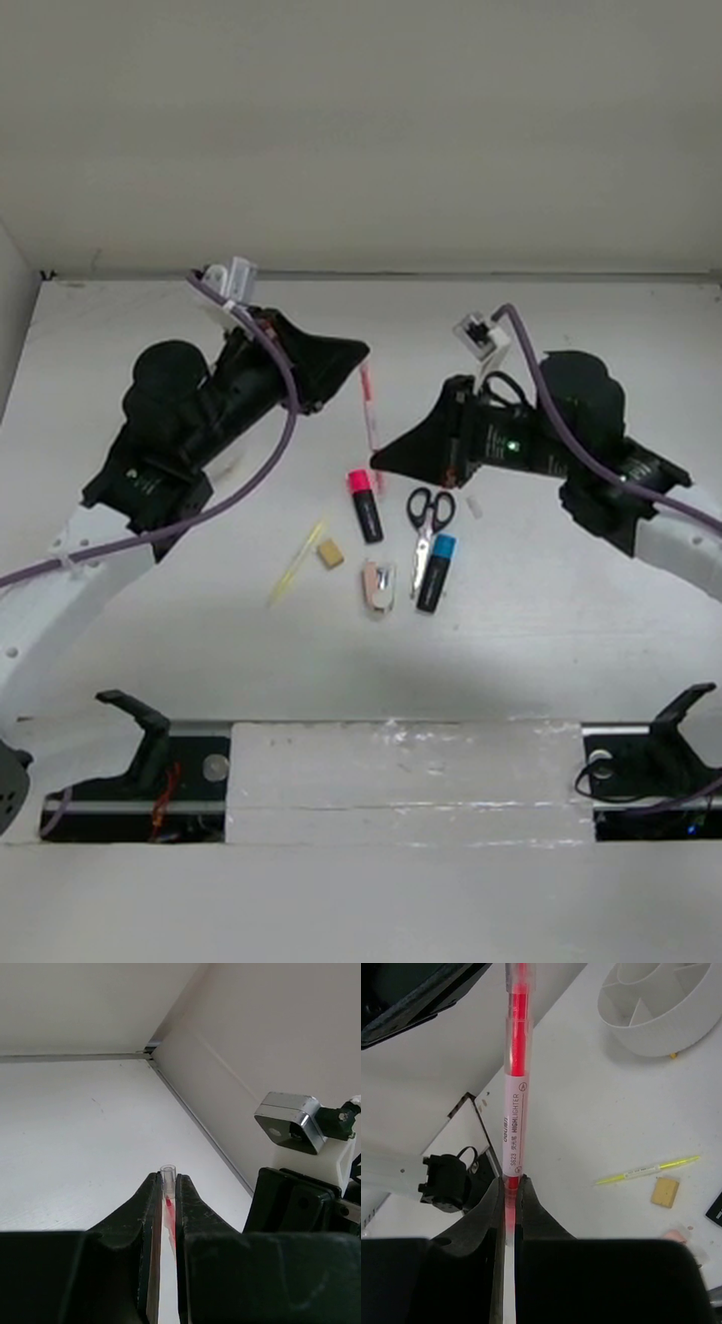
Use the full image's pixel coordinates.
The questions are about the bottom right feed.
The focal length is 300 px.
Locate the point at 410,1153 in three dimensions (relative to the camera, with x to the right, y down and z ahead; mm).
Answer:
(-380, 29, 837)

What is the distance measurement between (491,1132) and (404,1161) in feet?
0.76

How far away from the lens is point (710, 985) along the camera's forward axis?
1.099 feet

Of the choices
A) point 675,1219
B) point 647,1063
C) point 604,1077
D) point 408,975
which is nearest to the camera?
point 408,975

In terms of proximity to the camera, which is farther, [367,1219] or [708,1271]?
[367,1219]

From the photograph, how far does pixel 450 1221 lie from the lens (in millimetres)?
634

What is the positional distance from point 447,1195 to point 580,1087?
0.29 meters

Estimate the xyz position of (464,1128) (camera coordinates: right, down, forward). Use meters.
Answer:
(-0.192, -0.036, 0.729)

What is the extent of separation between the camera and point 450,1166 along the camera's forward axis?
48.2cm

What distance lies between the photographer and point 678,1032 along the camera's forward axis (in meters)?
0.37

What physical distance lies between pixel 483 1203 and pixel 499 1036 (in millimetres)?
667

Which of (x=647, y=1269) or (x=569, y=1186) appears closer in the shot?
(x=647, y=1269)

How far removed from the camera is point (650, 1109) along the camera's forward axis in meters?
0.42

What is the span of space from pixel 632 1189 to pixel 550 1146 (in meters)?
0.17

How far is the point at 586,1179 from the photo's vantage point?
0.45 metres

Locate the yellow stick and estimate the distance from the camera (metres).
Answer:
(649,1169), 0.386 metres

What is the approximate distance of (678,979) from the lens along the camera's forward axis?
14.02 inches

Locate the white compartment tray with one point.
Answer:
(659, 1009)

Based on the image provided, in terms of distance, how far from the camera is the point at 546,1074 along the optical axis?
59.5cm
